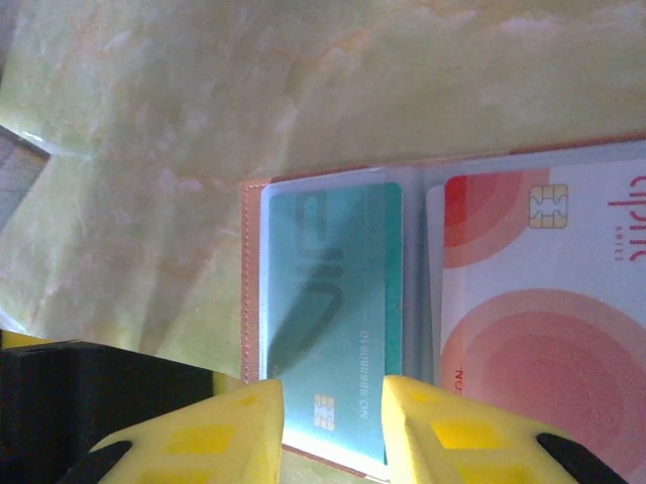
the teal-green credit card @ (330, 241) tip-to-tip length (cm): 9.1
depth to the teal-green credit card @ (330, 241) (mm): 133
